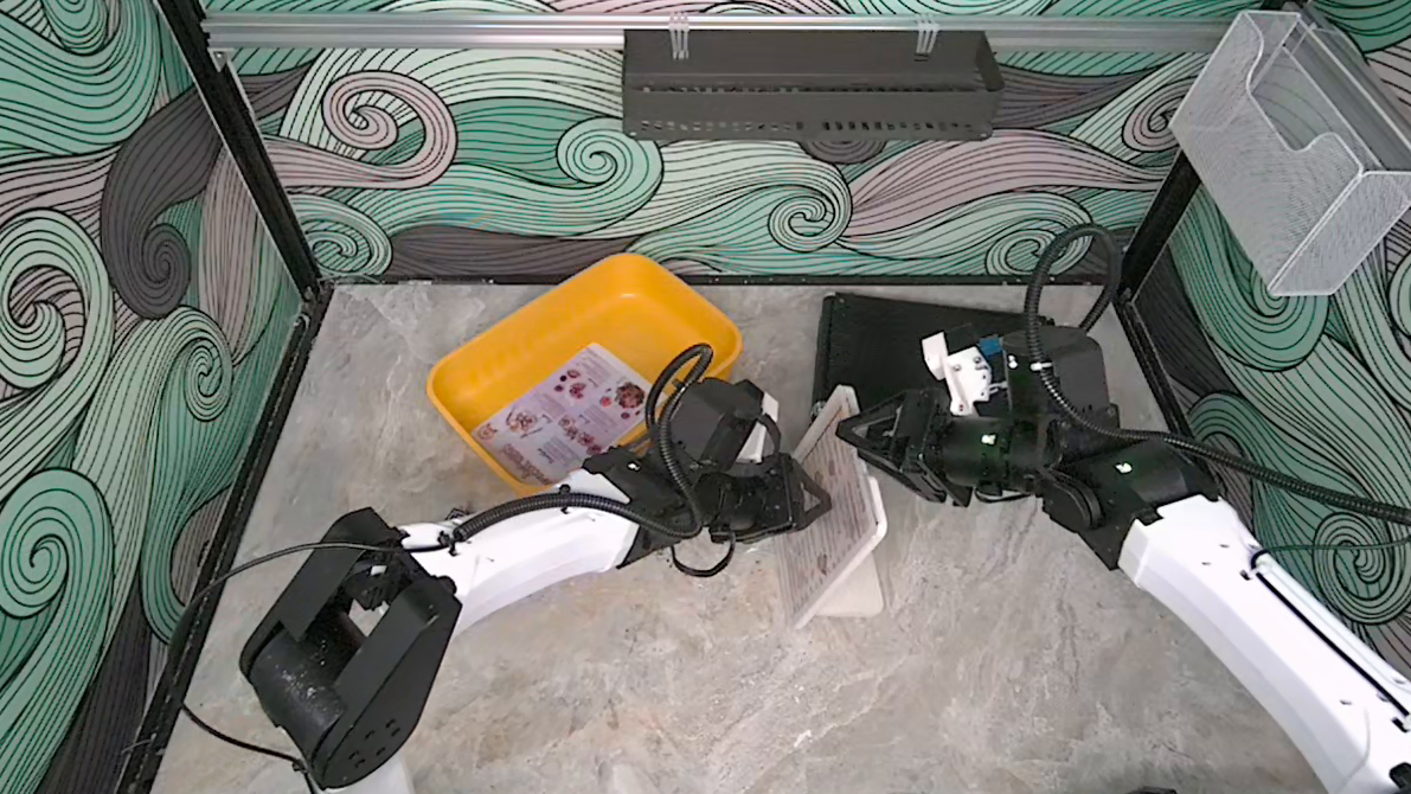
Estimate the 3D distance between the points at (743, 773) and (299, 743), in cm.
48.4
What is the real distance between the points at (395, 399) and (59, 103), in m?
0.476
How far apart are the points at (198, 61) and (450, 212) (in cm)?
33.7
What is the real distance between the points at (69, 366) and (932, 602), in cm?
88.8
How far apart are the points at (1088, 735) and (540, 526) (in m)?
0.617
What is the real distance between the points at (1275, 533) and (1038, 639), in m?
0.323
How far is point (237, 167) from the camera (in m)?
1.092
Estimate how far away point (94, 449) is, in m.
0.829
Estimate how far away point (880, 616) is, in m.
0.909
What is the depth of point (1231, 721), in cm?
84.8
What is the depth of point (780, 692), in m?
0.864
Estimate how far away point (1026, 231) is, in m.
1.225
